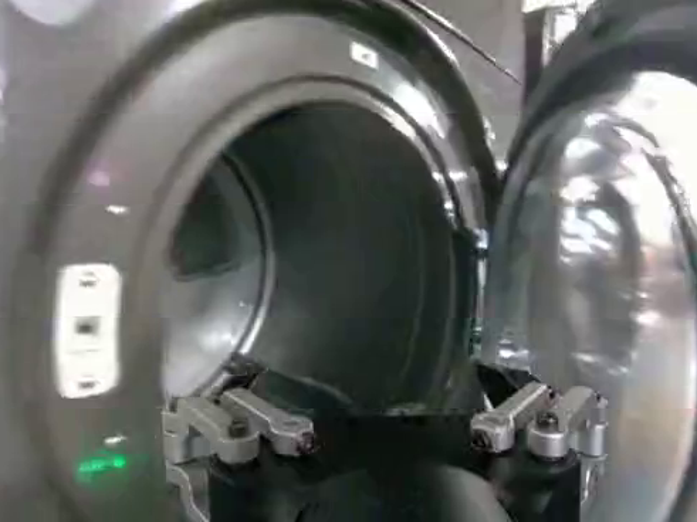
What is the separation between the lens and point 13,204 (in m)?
0.262

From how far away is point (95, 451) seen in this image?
1.010ft

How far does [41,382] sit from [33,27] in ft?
0.665

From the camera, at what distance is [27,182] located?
0.266 m

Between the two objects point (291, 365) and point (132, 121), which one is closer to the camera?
point (132, 121)

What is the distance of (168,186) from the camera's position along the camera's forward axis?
33.3cm

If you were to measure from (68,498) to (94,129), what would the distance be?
0.233 m

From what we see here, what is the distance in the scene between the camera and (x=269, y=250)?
43.51 inches

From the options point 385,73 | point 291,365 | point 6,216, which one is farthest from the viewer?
point 291,365

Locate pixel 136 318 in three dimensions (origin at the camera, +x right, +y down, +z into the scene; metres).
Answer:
(-0.144, 0.039, 0.322)

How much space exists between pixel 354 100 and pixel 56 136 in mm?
286

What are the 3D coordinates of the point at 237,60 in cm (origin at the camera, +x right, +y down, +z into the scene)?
(-8.5, -15.5, 36.6)

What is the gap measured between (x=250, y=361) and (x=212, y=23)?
0.823m

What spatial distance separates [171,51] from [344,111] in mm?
203

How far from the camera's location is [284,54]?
0.401 m

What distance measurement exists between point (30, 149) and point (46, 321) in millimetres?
100

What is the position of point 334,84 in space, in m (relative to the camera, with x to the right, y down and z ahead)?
(-0.013, -0.171, 0.455)

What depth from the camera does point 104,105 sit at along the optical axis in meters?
0.293

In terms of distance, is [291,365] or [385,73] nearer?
[385,73]

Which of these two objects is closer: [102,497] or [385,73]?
[102,497]

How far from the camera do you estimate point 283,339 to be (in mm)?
1038

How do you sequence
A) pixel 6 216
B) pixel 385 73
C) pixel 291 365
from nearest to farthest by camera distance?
pixel 6 216 < pixel 385 73 < pixel 291 365

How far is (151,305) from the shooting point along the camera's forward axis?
1.080ft
